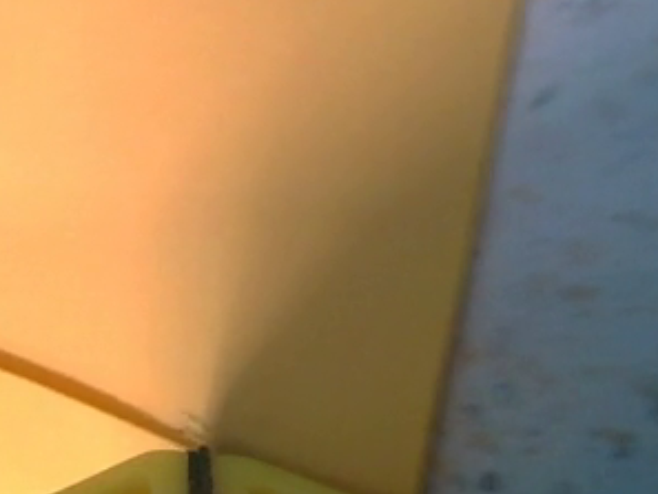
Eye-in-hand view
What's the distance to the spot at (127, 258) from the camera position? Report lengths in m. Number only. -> 0.098
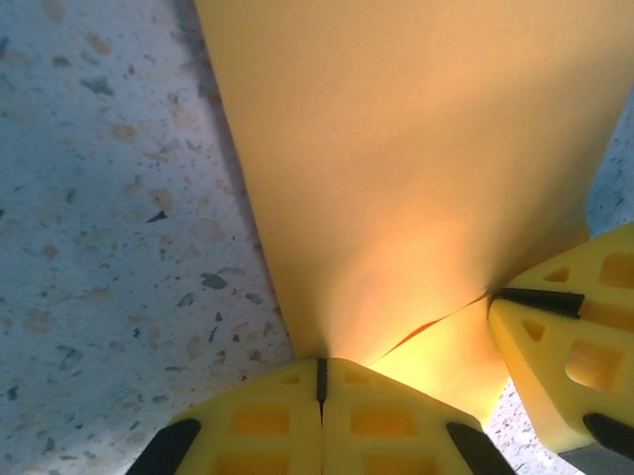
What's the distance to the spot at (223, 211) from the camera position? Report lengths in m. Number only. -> 0.067
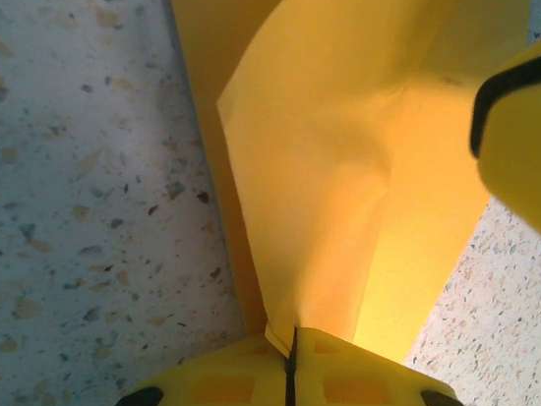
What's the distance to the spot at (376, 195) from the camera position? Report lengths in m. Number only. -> 0.092
